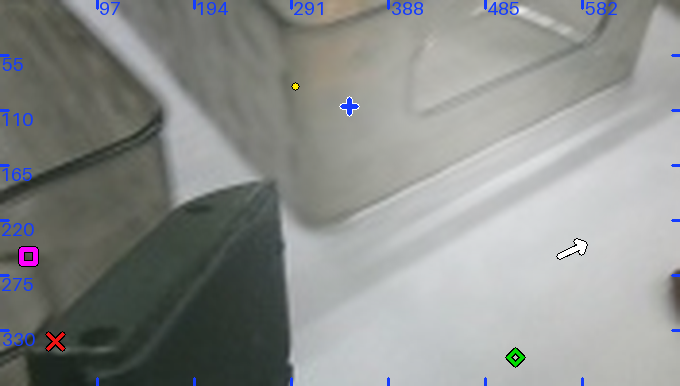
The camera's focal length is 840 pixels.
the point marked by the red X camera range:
71 millimeters
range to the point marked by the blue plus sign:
233 millimeters
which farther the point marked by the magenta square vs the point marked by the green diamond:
the point marked by the green diamond
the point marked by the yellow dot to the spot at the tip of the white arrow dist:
104 millimeters
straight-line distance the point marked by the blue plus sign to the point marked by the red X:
168 millimeters
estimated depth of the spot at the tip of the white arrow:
257 millimeters
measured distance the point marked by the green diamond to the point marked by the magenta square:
124 millimeters
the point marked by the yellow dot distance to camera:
225 millimeters
